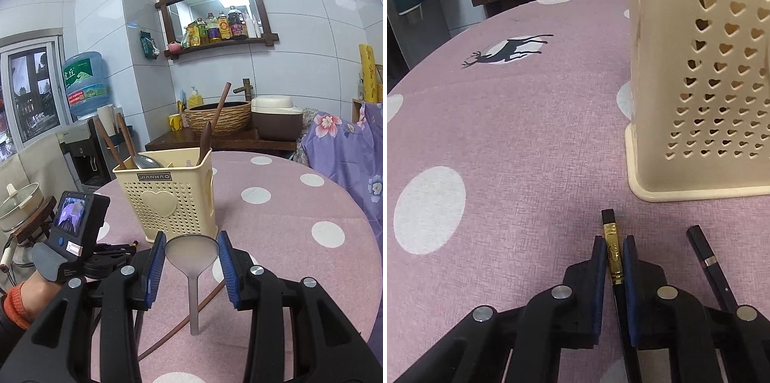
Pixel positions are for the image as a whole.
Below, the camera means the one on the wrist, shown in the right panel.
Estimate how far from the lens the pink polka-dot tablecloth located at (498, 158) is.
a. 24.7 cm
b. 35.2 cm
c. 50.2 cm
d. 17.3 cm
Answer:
d
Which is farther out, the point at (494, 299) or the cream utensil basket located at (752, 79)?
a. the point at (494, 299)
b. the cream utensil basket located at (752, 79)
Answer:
a
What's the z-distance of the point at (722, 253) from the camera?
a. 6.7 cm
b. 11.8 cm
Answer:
b
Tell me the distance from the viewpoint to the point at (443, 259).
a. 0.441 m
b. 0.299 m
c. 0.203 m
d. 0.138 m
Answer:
d
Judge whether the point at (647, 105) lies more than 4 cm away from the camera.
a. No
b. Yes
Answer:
b
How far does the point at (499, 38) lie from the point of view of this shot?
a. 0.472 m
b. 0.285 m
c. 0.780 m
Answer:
b
